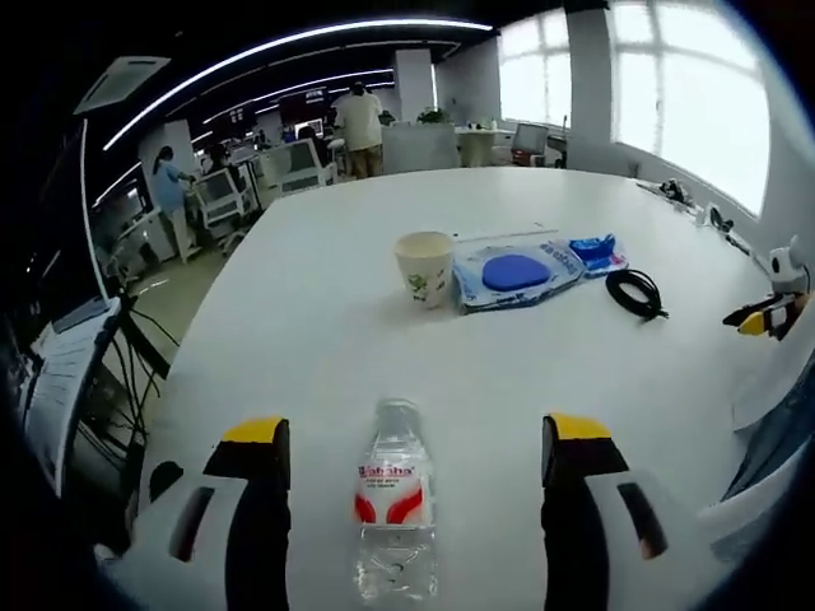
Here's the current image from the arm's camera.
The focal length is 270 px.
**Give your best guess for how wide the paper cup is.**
approximately 5.9 cm

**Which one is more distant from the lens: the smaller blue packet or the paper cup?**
the smaller blue packet

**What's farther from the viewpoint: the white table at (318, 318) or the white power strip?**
the white power strip

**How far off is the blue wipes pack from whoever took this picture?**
approximately 36.6 cm

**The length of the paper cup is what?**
approximately 9.0 cm

